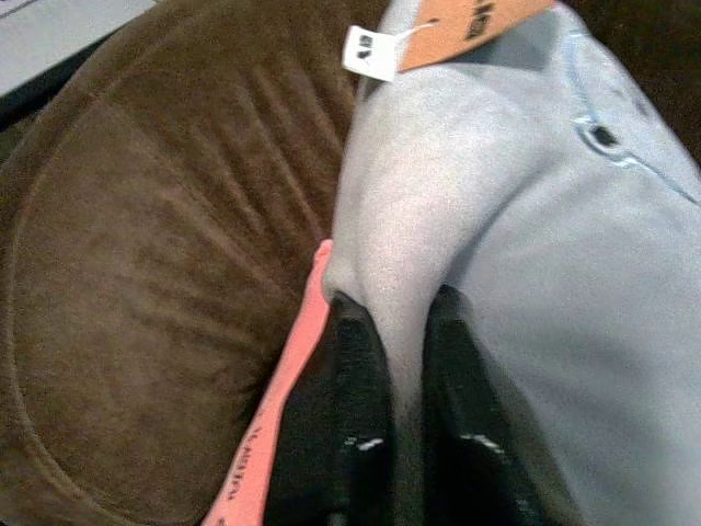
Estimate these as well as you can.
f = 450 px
Q1. What's the z-distance of the point at (x=655, y=478) from the camera? In meters, please.
A1. ~0.092 m

Q2. Do you think the point at (x=22, y=358) or the point at (x=625, y=302) is closer to the camera?
A2. the point at (x=625, y=302)

Q3. Which of these two is further from the camera: the point at (x=151, y=272), the point at (x=67, y=464)?
A3. the point at (x=151, y=272)

Q4. Please compare the point at (x=491, y=141) and the point at (x=30, y=367) and say which is nearer to the camera.
A4. the point at (x=491, y=141)

